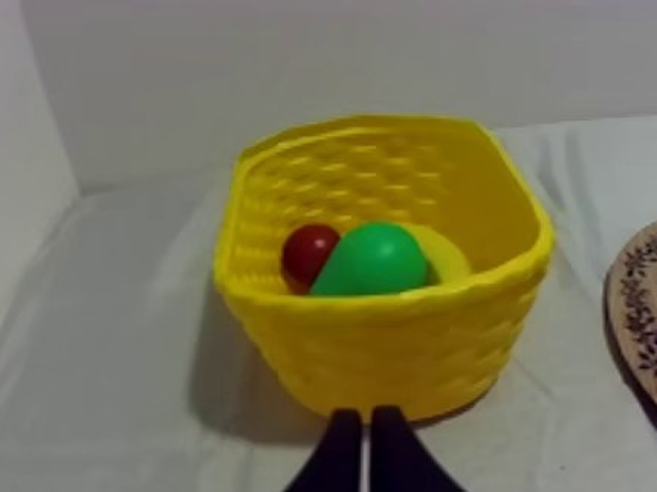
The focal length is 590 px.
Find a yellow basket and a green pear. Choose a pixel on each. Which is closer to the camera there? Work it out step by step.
Yellow basket: at (295, 344), depth ~ 30.5 cm
Green pear: at (373, 260), depth ~ 36.6 cm
Depths: 30.5 < 36.6
Answer: yellow basket
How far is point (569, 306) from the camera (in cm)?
40.1
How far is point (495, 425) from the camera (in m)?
0.335
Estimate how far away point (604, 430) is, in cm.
31.3
